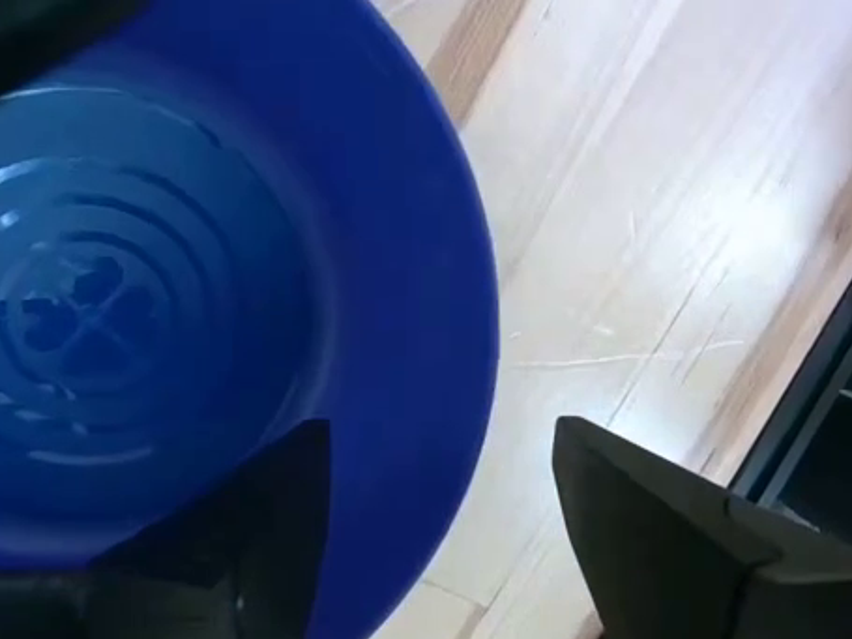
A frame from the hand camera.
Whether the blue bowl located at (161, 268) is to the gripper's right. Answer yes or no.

No

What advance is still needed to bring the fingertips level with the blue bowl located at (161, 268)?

2.2 cm

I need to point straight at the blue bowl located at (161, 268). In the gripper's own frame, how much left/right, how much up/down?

5.7 cm left, then 2.8 cm up

